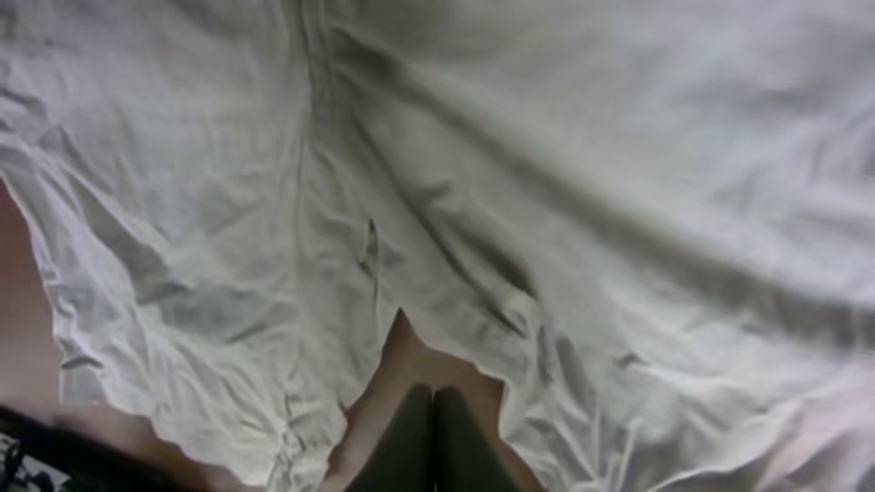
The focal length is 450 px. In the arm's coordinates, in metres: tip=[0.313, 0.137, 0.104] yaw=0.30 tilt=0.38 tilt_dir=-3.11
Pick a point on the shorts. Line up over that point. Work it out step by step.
Shorts: pixel (615, 205)
Where the gripper would land: (527, 247)
Error right in the image: about 0.034 m
Error up in the image: about 0.022 m
Image right, in the arm's axes = (cos(yaw), sin(yaw)) = (cos(0.30), sin(0.30)) = (0.955, 0.296)
Image up, in the arm's axes = (-sin(yaw), cos(yaw)) = (-0.296, 0.955)
Move = error right * image right + error up * image up = 0.034 * (0.955, 0.296) + 0.022 * (-0.296, 0.955) = (0.026, 0.031) m
Target = tip + move = (0.313, 0.137) + (0.026, 0.031) = (0.339, 0.168) m
Length of the move = sqrt(0.026^2 + 0.031^2) = 0.040 m
Lined up before moving (within 0.02 m)? 0.040 >= 0.02, so no
